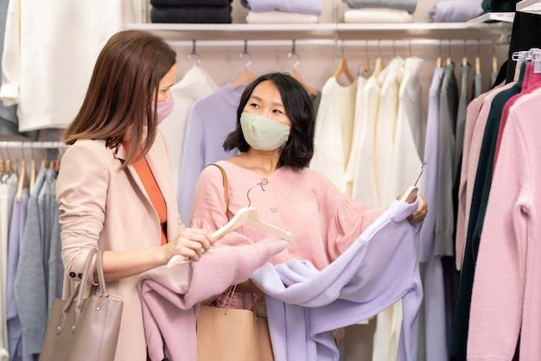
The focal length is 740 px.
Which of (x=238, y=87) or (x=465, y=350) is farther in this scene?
(x=238, y=87)

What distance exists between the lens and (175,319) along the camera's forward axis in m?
2.07

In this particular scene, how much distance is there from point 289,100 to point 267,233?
0.45 meters

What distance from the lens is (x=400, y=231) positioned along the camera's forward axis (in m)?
2.25

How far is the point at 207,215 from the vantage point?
231cm

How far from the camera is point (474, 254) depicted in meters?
2.18

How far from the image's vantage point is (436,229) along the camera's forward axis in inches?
128

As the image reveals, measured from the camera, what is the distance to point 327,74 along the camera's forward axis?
396 cm

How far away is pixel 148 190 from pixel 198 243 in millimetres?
268

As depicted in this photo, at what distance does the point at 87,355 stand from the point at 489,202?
1107 mm

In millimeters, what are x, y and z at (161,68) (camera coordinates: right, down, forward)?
(-295, -301, 2004)

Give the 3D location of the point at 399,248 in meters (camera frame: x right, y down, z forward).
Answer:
(0.40, 0.21, 2.29)

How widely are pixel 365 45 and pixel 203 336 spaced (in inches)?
84.2

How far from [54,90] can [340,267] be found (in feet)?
6.30

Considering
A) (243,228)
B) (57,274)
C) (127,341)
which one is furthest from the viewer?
(57,274)

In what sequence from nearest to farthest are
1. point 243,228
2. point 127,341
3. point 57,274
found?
1. point 127,341
2. point 243,228
3. point 57,274

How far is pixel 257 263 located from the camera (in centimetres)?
208

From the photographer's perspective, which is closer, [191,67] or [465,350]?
[465,350]

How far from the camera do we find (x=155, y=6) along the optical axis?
11.8ft

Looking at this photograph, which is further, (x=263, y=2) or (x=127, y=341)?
(x=263, y=2)

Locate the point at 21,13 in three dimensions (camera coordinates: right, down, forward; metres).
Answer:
(-1.17, -0.78, 3.48)

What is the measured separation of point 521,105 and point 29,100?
7.65ft

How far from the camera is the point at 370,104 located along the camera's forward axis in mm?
3475
